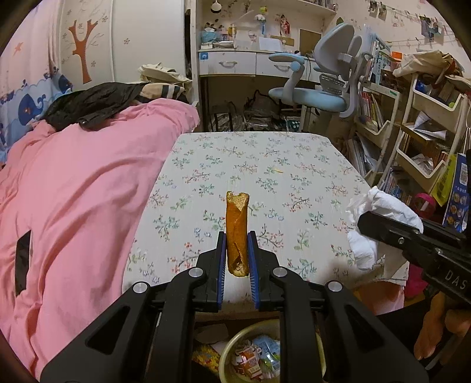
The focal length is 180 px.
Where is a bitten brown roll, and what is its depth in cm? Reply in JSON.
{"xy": [237, 227], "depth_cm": 12.1}
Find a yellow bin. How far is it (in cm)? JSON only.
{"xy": [230, 346], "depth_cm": 25.4}
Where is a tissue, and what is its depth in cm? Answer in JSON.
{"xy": [383, 206], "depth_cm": 9.9}
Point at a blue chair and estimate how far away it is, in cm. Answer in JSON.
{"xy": [319, 100], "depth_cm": 69.8}
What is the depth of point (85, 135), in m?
0.44
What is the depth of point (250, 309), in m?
0.20
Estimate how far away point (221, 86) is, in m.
1.60
